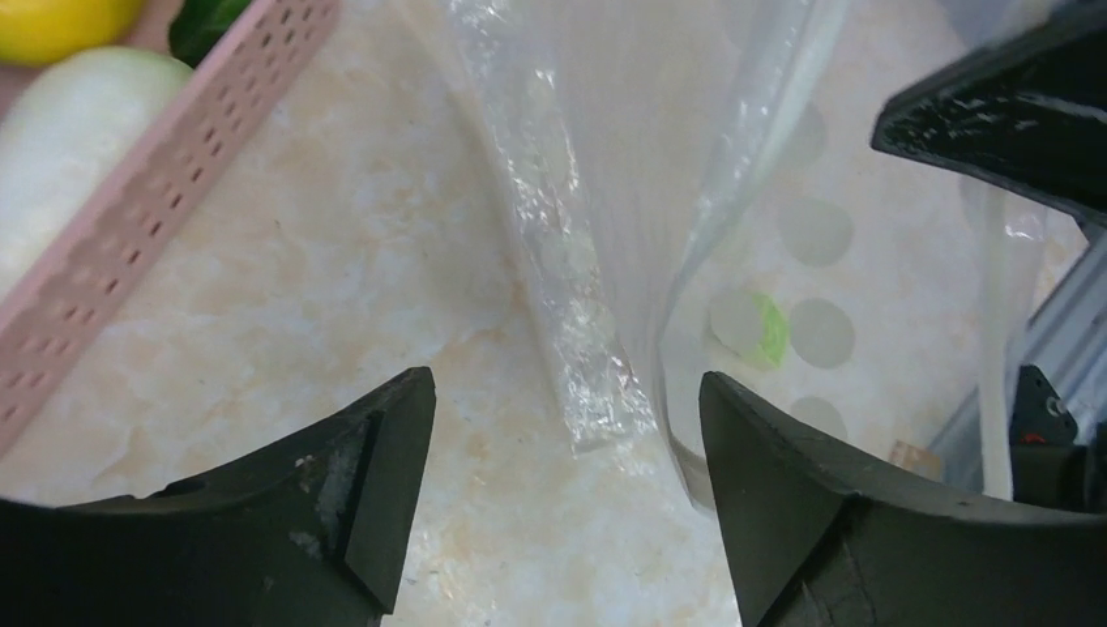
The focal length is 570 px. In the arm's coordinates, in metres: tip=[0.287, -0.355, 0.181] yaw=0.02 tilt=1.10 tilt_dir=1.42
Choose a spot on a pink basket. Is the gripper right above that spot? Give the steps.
Pink basket: at (63, 303)
Where the gripper would land: (467, 408)
Error right in the picture: about -0.159 m
Error up in the picture: about 0.033 m
Picture right, in the arm's axes = (cos(yaw), sin(yaw)) = (cos(0.02), sin(0.02)) = (1.000, 0.020)
Picture up, in the arm's axes = (-sin(yaw), cos(yaw)) = (-0.020, 1.000)
Move = error right * picture right + error up * picture up = -0.159 * (1.000, 0.020) + 0.033 * (-0.020, 1.000) = (-0.160, 0.030) m
New position = tip + move = (0.287, -0.355) + (-0.160, 0.030) = (0.127, -0.325) m
Length of the move = sqrt((-0.160)^2 + 0.030^2) = 0.163 m
Lined up (within 0.02 m)? 0.163 >= 0.02, so no
